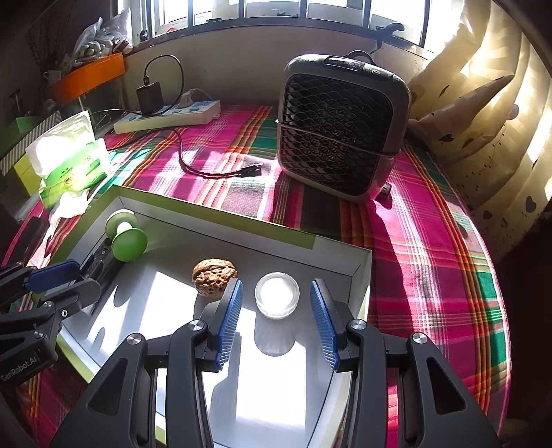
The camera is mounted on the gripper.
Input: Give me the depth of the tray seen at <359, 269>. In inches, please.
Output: 5 inches
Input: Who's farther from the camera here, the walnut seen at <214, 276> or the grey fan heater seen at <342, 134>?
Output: the grey fan heater
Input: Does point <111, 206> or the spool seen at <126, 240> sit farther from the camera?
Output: point <111, 206>
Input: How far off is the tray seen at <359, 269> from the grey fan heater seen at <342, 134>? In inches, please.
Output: 4 inches
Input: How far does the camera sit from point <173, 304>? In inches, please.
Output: 5 inches
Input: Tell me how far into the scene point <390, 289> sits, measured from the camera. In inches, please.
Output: 6 inches
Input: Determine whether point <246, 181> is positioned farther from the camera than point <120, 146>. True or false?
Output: false
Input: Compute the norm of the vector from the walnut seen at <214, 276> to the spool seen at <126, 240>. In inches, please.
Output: 3 inches
